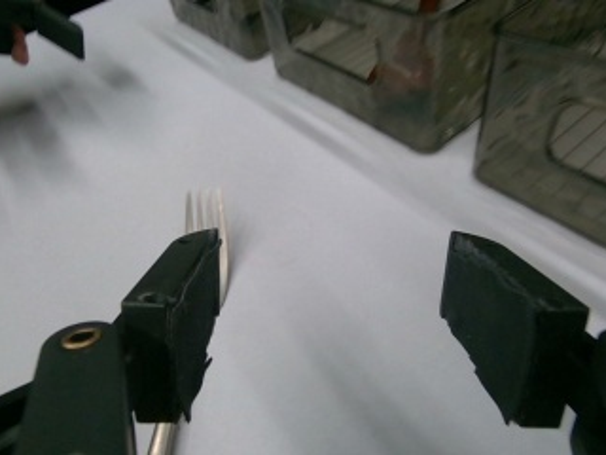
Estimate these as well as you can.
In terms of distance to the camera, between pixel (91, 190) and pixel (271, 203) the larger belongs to pixel (91, 190).
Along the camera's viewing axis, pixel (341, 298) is 18 cm out.
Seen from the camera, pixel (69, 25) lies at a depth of 30 cm.
